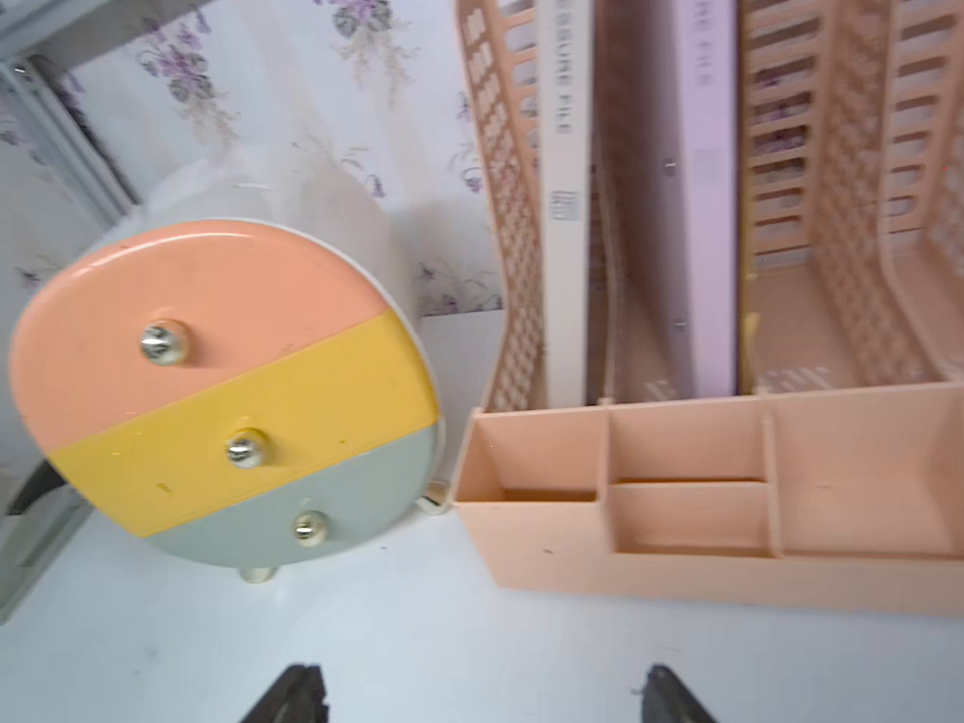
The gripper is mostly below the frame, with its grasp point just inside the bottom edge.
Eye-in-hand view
jaw tips to the peach file rack @ (846, 514) forward along the gripper's axis: 15.6 cm
left or right from the fingertips to the peach file rack @ (846, 514): right
